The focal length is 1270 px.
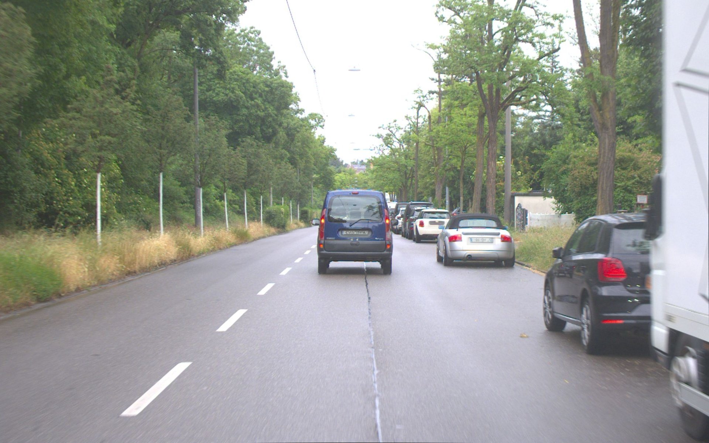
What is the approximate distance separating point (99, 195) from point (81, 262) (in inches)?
1051

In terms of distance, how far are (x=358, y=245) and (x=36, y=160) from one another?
67.9ft

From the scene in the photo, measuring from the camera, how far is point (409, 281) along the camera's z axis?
24.4 m

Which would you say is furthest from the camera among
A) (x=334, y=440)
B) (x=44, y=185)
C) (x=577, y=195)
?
(x=577, y=195)

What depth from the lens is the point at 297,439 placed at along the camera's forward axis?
8.22 meters

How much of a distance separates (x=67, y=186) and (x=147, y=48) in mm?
30279

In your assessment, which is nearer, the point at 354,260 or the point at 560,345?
the point at 560,345

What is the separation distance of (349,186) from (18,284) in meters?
9.44

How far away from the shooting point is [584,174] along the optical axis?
49.9 m

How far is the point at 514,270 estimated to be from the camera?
28.6 meters

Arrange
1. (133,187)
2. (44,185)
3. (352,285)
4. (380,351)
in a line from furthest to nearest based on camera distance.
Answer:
(133,187), (44,185), (352,285), (380,351)

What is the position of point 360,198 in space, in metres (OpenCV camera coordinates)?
(0.19, -0.40, 26.43)

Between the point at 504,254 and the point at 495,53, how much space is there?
19255 millimetres

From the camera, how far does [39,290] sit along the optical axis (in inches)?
782

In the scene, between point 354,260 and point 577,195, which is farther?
point 577,195

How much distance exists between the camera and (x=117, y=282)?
974 inches

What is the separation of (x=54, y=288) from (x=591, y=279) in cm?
1041

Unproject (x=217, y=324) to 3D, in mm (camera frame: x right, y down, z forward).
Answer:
(-1676, 1327, 15766)

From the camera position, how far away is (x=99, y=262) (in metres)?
24.4

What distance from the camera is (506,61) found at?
4797 cm

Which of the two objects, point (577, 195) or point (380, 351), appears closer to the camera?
point (380, 351)

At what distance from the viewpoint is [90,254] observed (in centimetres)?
2258

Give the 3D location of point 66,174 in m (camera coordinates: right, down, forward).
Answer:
(-10.92, -1.61, 48.40)
